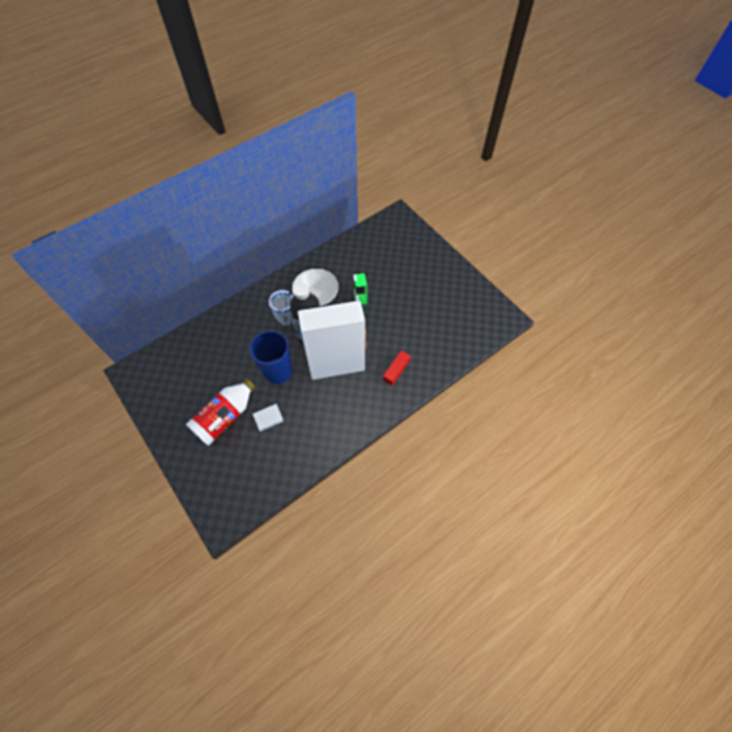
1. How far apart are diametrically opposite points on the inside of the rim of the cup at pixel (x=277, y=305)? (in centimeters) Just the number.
5.0
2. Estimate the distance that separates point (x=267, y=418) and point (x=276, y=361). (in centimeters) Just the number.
14.0
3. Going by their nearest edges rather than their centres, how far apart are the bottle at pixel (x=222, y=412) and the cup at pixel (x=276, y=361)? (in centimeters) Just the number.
3.3
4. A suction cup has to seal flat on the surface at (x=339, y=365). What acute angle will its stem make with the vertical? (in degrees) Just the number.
90
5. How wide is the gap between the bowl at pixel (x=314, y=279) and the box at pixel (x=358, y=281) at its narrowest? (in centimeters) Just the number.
3.9
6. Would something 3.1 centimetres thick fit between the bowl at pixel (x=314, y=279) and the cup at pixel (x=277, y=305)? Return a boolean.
false
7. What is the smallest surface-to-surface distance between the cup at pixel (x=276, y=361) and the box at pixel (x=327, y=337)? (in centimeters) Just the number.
3.5
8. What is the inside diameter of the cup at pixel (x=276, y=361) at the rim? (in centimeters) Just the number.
7.6
